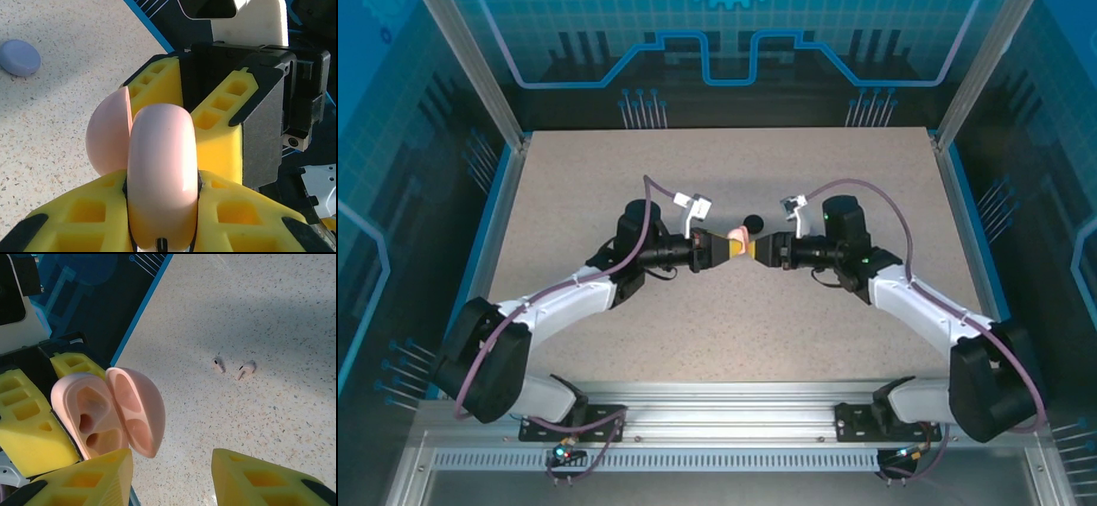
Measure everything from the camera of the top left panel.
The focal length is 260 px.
the lavender case at pixel (19, 57) width estimate	0.048 m
the lavender case at pixel (19, 57) depth	0.309 m
